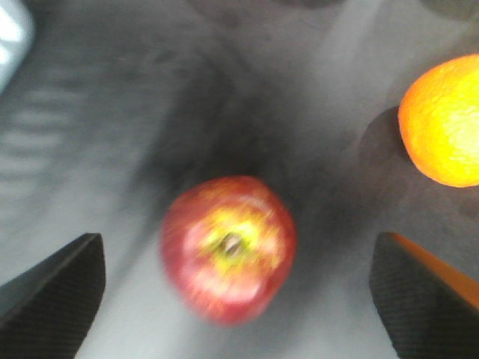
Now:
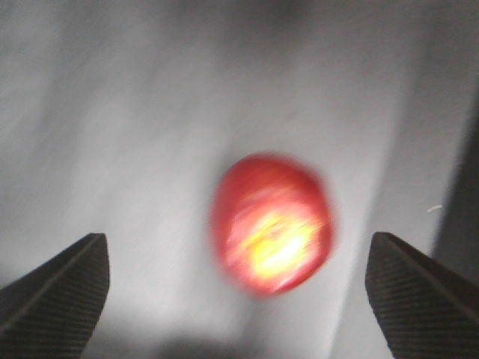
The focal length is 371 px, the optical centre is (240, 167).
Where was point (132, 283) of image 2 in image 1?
out of view
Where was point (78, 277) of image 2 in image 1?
on the gripper
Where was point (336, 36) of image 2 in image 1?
[385, 343]
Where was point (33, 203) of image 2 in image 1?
out of view
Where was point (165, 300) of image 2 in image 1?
out of view
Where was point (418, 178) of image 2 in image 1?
out of view
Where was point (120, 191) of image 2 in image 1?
out of view
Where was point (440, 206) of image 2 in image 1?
out of view
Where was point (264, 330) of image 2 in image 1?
out of view
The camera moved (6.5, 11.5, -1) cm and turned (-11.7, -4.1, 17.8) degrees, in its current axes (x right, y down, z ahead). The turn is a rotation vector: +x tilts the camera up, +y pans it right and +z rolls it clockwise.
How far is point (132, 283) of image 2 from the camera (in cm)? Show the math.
In image 1: out of view, so can't triangulate
Depth by eye ≈ 26.2 cm
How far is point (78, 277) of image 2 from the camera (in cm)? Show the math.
In image 1: it moves with the camera, so can't triangulate
Depth by eye ≈ 9.8 cm
